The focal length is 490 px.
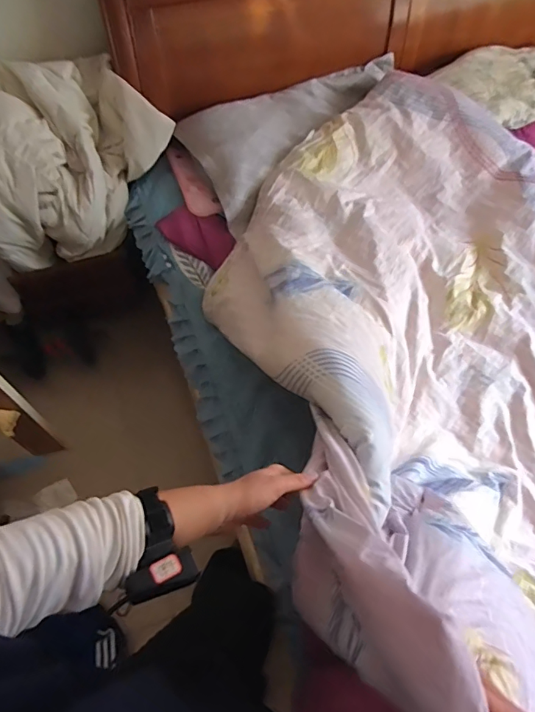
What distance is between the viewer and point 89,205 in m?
1.285

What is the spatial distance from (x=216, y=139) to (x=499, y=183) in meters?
0.784

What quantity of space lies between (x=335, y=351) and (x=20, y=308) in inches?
45.38

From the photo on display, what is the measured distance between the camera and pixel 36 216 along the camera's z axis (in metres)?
1.268

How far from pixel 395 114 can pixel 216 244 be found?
2.043 ft

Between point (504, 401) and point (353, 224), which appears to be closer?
point (504, 401)

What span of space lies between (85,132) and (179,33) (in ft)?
1.206

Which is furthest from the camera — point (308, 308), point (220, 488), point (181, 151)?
point (181, 151)

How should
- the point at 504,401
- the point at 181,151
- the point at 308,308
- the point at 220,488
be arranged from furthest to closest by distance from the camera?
1. the point at 181,151
2. the point at 504,401
3. the point at 308,308
4. the point at 220,488

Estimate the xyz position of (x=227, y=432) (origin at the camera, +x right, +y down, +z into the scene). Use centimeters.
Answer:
(-9.2, 17.6, 110.0)

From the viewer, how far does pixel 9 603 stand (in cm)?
37.3

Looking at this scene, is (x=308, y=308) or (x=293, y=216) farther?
(x=293, y=216)

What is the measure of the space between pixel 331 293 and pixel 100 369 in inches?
40.86

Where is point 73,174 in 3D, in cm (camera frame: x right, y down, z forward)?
(-52.2, -48.6, 130.3)

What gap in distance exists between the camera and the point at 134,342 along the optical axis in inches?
67.58

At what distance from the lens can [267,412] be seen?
109.0cm

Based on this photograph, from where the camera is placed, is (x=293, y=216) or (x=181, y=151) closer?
(x=293, y=216)

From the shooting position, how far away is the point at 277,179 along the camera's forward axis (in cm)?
130.8

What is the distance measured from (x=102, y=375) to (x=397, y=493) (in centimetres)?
127.5

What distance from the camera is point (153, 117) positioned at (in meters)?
1.301

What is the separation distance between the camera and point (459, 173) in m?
1.396

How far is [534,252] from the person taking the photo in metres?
1.292

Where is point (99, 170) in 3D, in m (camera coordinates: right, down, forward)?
(-0.451, -0.495, 1.301)
